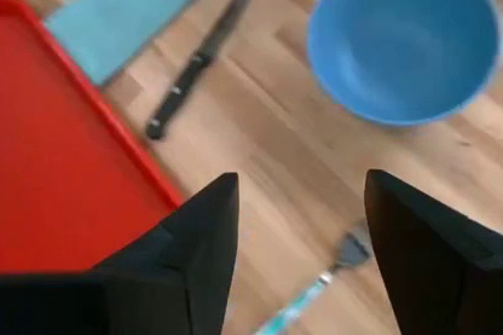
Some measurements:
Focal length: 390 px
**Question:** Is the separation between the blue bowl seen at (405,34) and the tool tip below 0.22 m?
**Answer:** Nope

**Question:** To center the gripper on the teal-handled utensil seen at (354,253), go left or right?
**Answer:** right

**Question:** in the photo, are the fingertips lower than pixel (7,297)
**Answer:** Nope

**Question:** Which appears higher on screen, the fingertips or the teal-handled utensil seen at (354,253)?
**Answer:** The fingertips

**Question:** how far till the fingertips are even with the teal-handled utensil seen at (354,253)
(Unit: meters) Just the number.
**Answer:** 0.182

